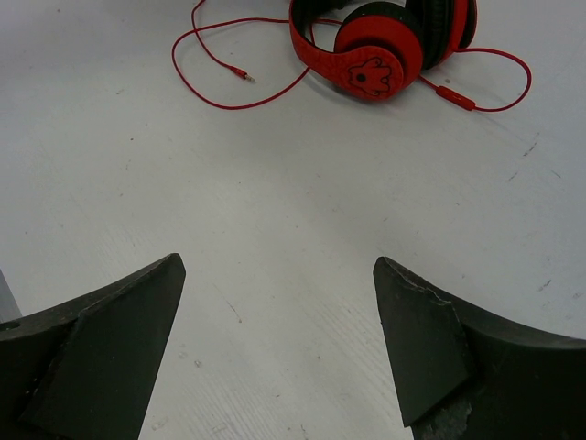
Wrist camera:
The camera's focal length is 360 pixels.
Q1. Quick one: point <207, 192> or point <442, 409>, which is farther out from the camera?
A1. Point <207, 192>

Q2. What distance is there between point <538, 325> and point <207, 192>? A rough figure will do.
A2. 31 cm

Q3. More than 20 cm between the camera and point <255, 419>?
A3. Yes

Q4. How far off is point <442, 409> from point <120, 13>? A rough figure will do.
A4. 59 cm

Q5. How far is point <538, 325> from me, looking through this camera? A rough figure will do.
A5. 28 cm

